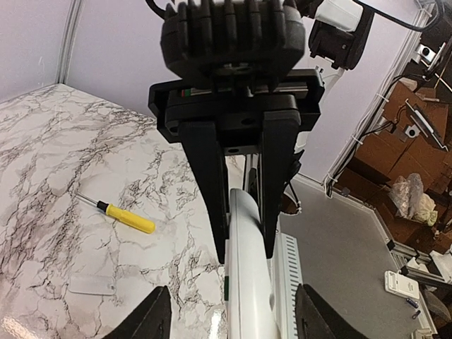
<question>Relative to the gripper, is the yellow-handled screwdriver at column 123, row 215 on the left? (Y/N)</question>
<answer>Y</answer>
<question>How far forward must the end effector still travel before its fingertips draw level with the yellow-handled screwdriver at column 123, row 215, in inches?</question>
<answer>Estimated 8.6 in.</answer>
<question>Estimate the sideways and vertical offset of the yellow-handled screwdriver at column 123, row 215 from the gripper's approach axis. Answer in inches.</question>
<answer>Move the gripper 6.5 in to the left and 4.3 in down.</answer>
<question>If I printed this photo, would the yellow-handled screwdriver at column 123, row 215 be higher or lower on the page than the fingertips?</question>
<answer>In the photo, the yellow-handled screwdriver at column 123, row 215 appears higher than the fingertips.</answer>
